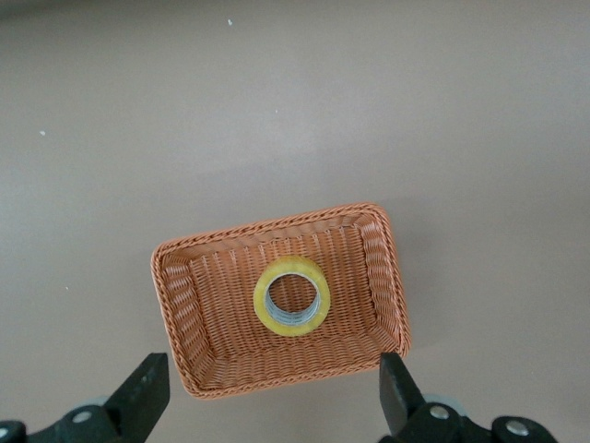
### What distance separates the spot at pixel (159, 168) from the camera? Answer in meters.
Approximately 0.543 meters

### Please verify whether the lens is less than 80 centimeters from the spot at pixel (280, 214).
Yes

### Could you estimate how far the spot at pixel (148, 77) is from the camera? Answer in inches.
Approximately 20.8 inches

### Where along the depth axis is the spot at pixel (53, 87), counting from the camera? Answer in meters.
Approximately 0.531 meters

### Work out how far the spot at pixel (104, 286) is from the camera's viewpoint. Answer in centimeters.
Approximately 55.8 centimeters

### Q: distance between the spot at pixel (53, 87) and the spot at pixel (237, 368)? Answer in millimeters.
Approximately 509 millimeters

